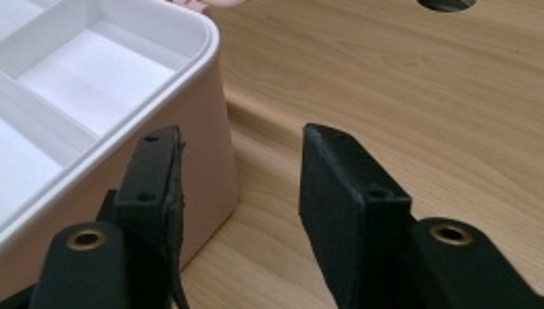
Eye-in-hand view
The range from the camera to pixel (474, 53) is 14.7 in.
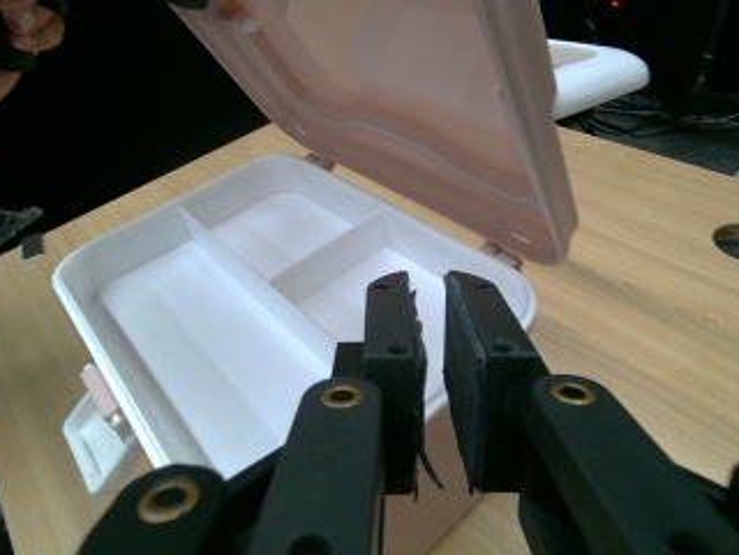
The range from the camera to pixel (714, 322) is 13.2 in.
